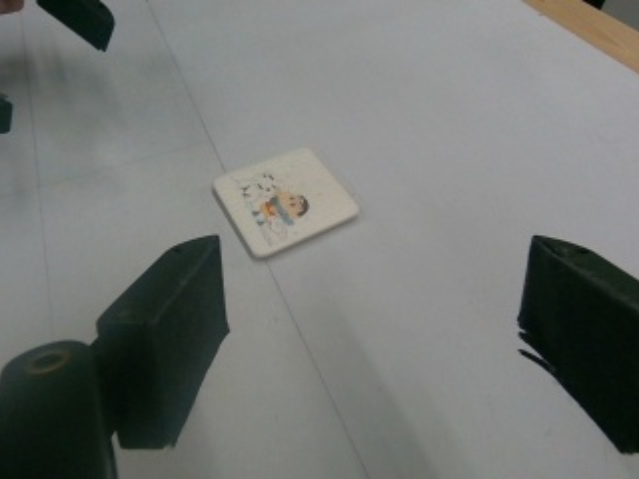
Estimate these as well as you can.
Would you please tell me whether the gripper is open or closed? It is open.
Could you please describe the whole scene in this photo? A pale, square item with rounded corners and a colourful cartoon-style picture on it lies flat on a light grey surface marked with thin lines. Dark gripper fingers reach in from the lower left and the right side. A strip of light brown wood is visible at the top right corner.
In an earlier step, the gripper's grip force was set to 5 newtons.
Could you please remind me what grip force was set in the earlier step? The grip force was set to 5 newtons.
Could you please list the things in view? I can see a pale square item with a cartoon picture, dark gripper fingers, a light grey surface with thin lines, a wooden edge and some dark parts at the upper left.
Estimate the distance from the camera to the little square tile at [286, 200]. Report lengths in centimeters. 21.6
